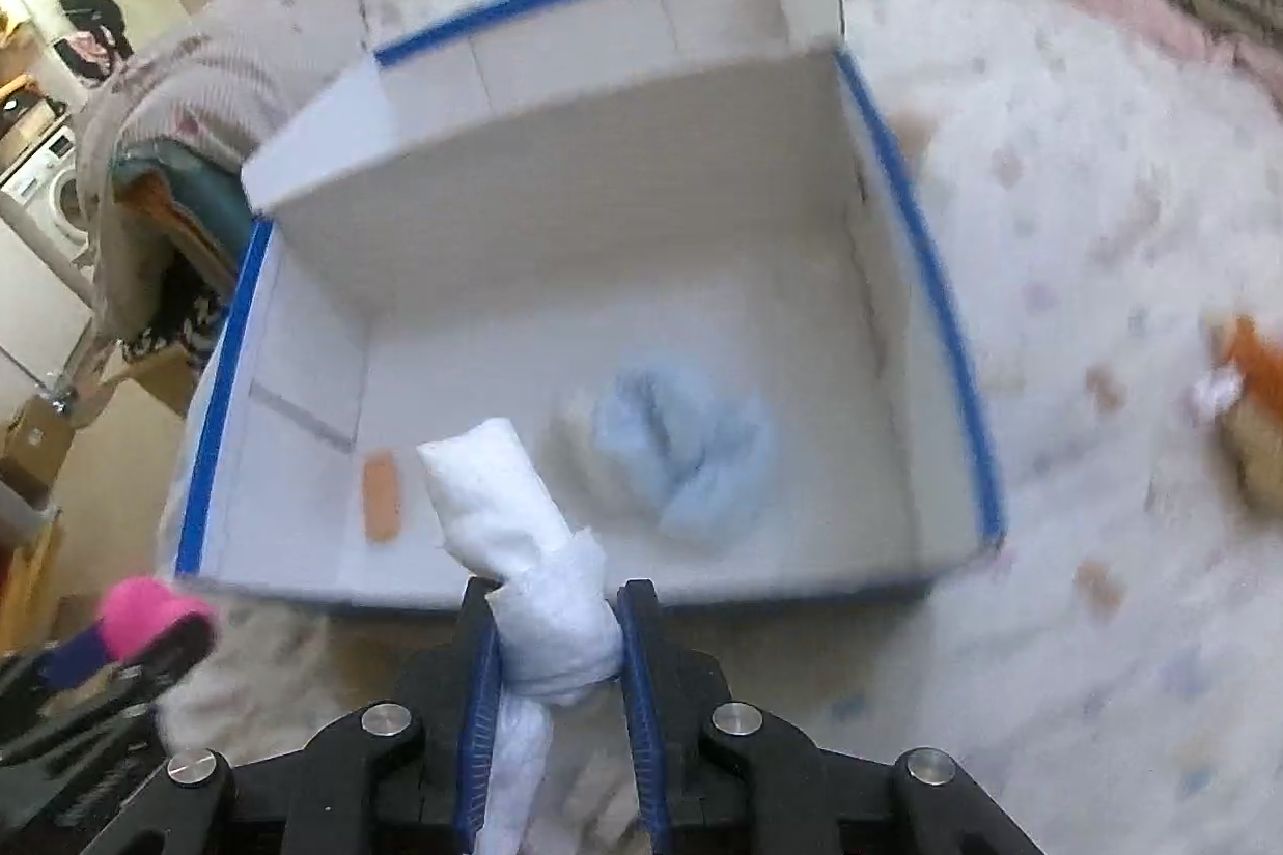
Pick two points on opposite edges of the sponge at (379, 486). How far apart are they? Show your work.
Physical span ≈ 5.5 cm
Endpoints: (378, 451), (383, 541)
Span in the image = sqrt((383 - 378)^2 + (541 - 451)^2) = 90 px
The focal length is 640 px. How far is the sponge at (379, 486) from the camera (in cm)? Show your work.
Distance from the camera = focal length * physical span / span in the image = 640 * 5.5 / 90 = 39.1 cm
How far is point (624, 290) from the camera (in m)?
0.37
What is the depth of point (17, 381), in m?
1.86
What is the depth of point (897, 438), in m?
0.28
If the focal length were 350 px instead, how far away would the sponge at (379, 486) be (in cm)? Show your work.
Distance from the camera = focal length * physical span / span in the image = 350 * 5.5 / 90 = 21.4 cm
